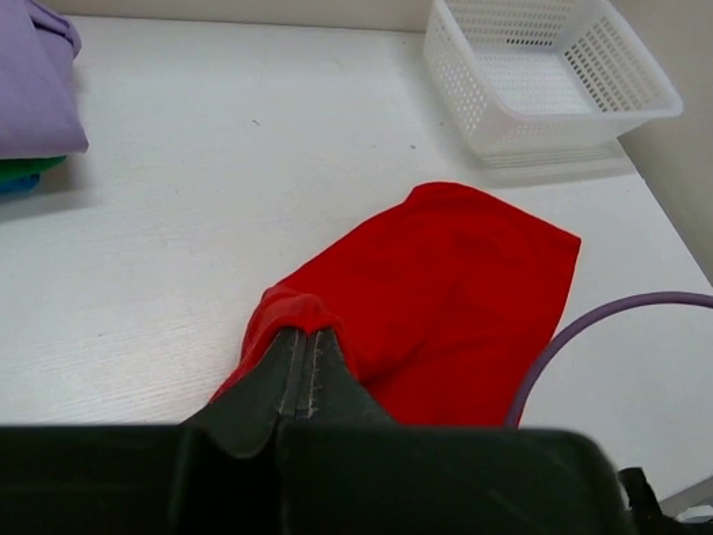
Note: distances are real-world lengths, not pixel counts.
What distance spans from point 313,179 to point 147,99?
8.15 inches

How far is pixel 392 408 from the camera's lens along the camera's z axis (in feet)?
1.670

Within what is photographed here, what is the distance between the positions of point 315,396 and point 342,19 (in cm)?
76.7

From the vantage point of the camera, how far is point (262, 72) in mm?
668

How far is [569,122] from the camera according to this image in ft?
2.278

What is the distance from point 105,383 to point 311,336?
14.45 inches

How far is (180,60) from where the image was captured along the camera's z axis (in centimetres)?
63.2

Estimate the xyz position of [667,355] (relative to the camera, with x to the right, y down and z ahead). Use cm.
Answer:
(38.6, 11.0, 67.5)

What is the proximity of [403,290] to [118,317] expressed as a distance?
287 mm

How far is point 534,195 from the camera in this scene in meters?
0.734

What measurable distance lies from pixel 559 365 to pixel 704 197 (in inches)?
16.68

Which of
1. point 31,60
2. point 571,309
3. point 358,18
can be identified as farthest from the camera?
point 358,18

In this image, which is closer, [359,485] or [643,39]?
[359,485]

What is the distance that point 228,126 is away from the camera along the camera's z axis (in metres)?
0.608

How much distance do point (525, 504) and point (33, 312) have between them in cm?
49.7

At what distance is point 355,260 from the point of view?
57.5cm

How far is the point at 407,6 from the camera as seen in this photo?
2.563 feet

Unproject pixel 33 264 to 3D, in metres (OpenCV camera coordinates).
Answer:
(-0.287, -0.002, 0.455)

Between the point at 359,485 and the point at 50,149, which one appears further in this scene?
the point at 50,149

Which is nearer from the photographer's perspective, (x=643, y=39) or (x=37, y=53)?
(x=37, y=53)

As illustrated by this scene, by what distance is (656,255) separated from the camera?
2.498 feet

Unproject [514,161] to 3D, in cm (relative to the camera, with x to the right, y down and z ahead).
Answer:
(21.9, -14.7, 75.4)

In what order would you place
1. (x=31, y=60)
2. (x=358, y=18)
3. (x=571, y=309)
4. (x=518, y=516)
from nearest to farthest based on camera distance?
(x=518, y=516) → (x=31, y=60) → (x=571, y=309) → (x=358, y=18)
